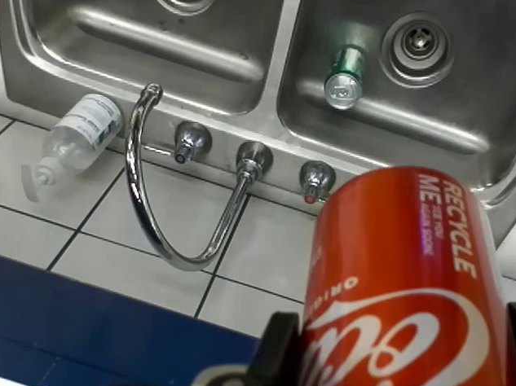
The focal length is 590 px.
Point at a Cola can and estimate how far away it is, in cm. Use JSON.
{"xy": [409, 375], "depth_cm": 12.7}
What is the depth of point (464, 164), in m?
0.943
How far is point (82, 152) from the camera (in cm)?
85.9
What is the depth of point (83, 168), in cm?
88.9
